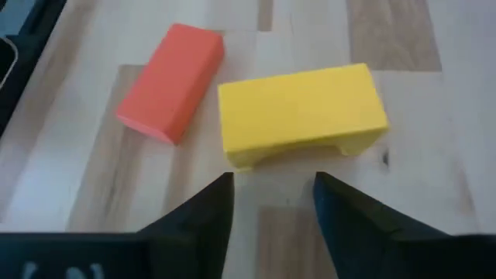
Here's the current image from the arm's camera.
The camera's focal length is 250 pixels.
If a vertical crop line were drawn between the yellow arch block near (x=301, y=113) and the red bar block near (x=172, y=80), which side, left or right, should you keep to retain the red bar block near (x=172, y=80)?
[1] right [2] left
2
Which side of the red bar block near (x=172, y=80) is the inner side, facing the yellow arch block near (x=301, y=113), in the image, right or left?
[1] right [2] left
1
